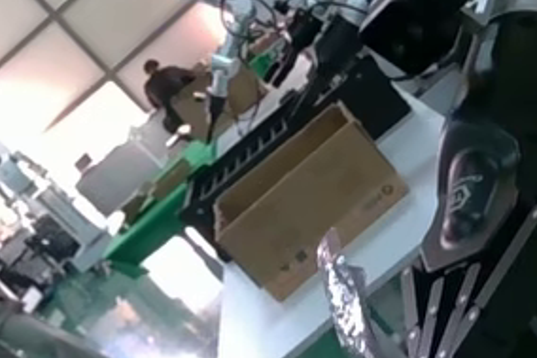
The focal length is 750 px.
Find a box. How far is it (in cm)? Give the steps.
Pixel: (329, 179)
Edge pixels: (236, 261), (373, 145)
Size in pixels = √((373 − 236)² + (261 − 145)²) = 180 px
Physical size ≈ 30.0 cm
Distance from the camera = focal length × physical size ÷ size in pixels = 750 × 30.0 ÷ 180 = 125.0 cm
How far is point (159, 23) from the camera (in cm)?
671.6
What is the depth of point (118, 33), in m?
6.69
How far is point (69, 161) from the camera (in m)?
6.84
